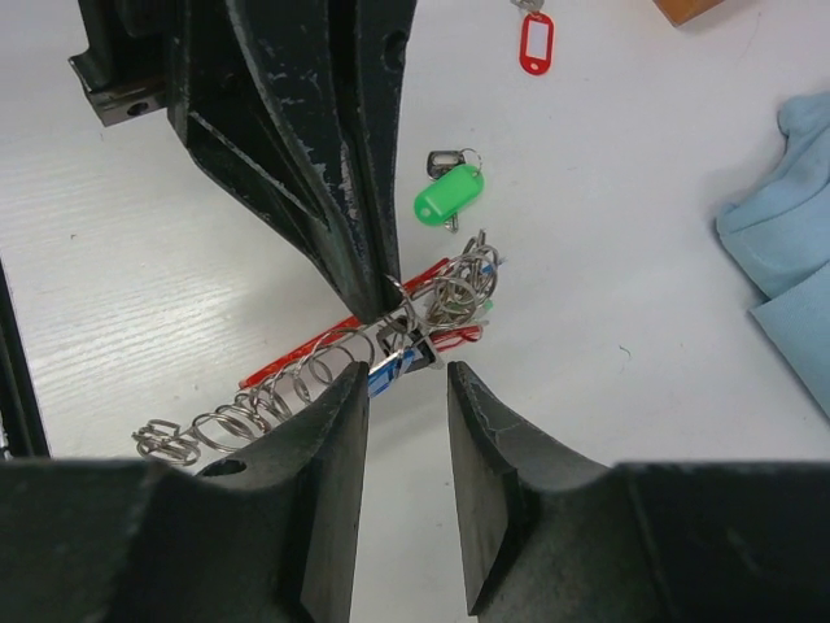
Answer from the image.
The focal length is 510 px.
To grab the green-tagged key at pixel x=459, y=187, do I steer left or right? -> Should be right.
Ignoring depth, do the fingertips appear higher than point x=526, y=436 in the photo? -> Yes.
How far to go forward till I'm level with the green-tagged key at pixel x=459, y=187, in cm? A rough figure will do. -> The green-tagged key at pixel x=459, y=187 is 16 cm ahead.
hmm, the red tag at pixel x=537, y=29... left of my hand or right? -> Hmm, right.
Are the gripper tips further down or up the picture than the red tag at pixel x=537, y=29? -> The gripper tips are further down in the picture.
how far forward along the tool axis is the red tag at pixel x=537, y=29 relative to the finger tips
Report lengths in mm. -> Still 289 mm.
